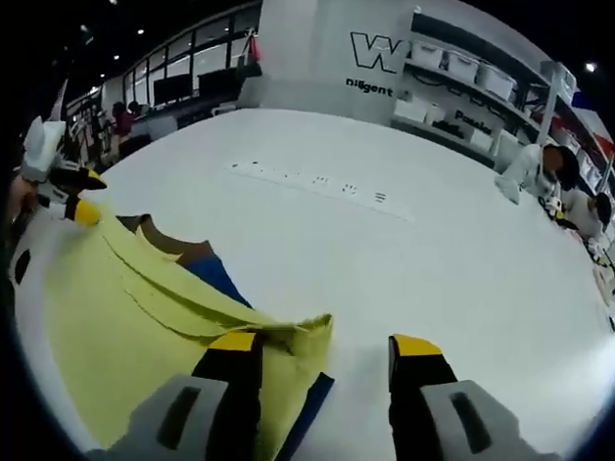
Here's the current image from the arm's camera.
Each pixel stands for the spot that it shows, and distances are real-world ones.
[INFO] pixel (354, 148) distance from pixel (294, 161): 15.6 cm
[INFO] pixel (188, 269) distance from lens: 14.9 cm
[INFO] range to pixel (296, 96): 205.4 cm
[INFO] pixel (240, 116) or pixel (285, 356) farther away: pixel (240, 116)
